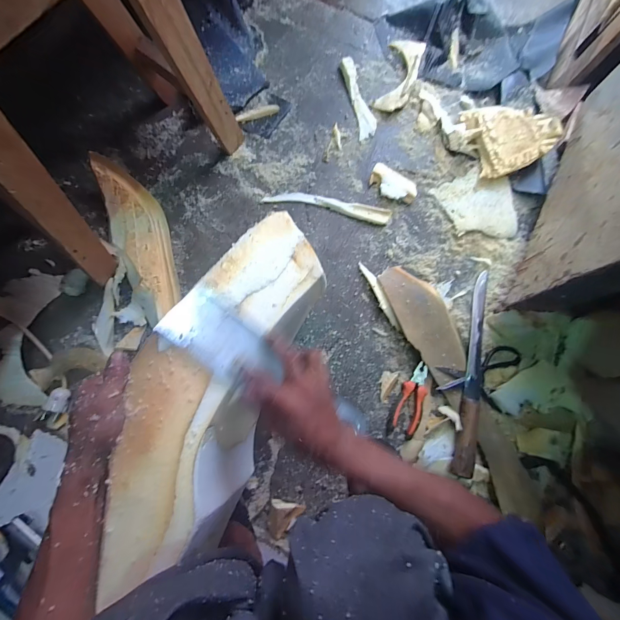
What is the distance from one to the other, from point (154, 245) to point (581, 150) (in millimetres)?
915

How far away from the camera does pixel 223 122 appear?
0.638 m

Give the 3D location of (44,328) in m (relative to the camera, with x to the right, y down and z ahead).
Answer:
(-0.542, 0.037, 0.633)

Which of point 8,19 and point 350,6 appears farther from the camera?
point 350,6

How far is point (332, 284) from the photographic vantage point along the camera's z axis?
0.674 m

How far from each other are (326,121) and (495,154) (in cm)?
39.7

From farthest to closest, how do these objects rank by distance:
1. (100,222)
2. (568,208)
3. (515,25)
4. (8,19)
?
(515,25) → (100,222) → (568,208) → (8,19)

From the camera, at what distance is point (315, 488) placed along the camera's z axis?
592 millimetres

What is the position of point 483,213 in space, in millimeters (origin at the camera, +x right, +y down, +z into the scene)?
(392, -218, 700)

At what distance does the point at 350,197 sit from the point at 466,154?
296 millimetres

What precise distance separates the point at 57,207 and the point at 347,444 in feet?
1.725

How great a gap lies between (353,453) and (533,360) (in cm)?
50.8

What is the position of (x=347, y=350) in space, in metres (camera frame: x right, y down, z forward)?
(0.079, 0.084, 0.650)

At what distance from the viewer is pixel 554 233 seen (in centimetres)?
58.0

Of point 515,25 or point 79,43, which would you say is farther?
point 515,25

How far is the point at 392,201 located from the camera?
71.0cm

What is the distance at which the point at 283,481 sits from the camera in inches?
23.38

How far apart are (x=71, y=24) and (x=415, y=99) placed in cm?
80.1

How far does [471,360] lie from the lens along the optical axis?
638 mm

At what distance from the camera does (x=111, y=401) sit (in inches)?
13.35

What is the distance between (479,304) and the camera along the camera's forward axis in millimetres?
675

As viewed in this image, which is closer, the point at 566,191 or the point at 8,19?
the point at 8,19

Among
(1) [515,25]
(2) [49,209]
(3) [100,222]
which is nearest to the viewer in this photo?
(2) [49,209]
